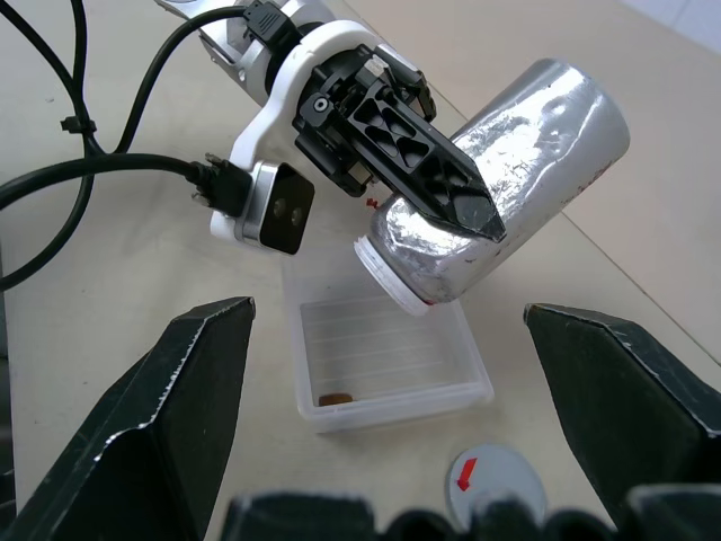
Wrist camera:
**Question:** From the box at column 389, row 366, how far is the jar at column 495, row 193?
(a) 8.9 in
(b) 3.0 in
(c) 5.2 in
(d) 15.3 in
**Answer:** c

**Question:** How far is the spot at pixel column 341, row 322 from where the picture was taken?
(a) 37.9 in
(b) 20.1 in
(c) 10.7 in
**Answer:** c

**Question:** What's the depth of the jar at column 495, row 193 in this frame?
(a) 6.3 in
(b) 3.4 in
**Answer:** a

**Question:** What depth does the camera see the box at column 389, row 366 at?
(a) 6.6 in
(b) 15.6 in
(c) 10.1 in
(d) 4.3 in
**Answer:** c

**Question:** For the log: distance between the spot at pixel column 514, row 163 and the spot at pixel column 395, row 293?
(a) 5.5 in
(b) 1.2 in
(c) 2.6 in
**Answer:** c

